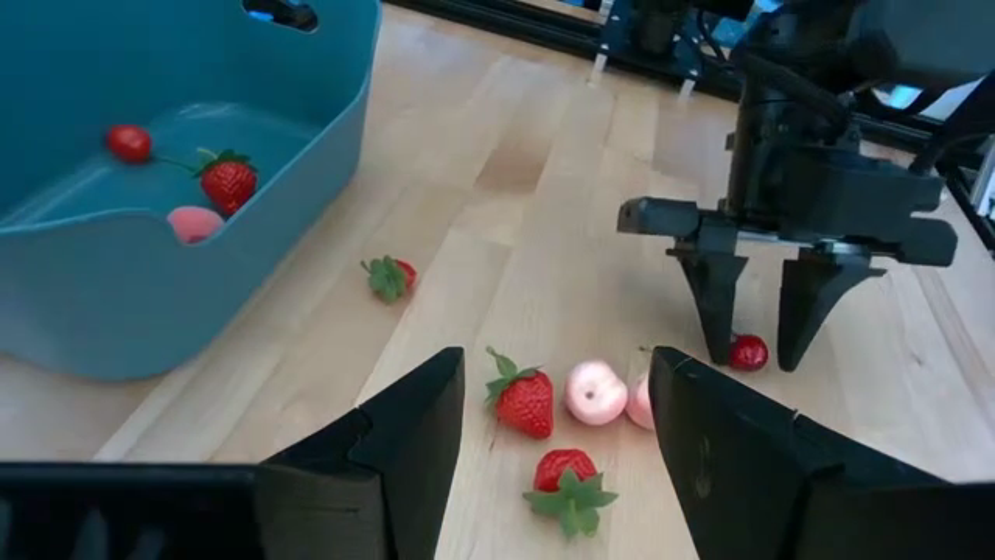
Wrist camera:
1. relative position of the red strawberry at [226, 173] wrt fingertips in gripper coords
left by 18.7 centimetres, up by 1.4 centimetres and forward by 22.6 centimetres
2. Quick check: fingertips to the cherry tomato at [129, 140], along the approach axis, how far?
roughly 25.2 centimetres
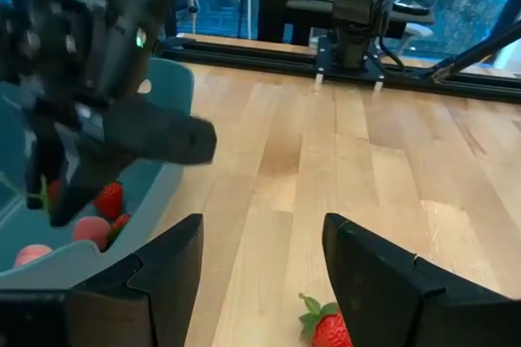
3. Quick check: fingertips to the red strawberry at [107, 202], along the approach axis, how far?
roughly 19.6 centimetres
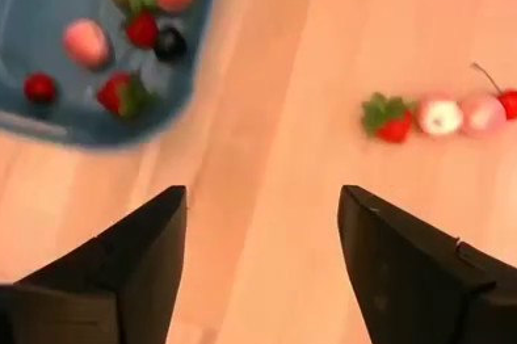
4. Quick check: fingertips to the small red cherry at [509, 96], along the approach axis, how far?
roughly 22.8 centimetres
